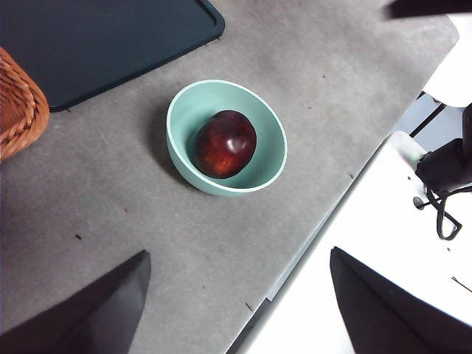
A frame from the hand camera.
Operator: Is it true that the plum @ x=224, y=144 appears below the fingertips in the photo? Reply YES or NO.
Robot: NO
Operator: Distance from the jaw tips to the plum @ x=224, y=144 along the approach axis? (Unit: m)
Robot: Around 0.194 m
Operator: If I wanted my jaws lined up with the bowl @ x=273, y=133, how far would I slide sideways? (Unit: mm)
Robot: 32 mm to the right
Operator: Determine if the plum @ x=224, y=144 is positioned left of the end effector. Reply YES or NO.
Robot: YES
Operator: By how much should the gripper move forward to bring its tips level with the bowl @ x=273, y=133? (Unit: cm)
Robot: Around 23.5 cm
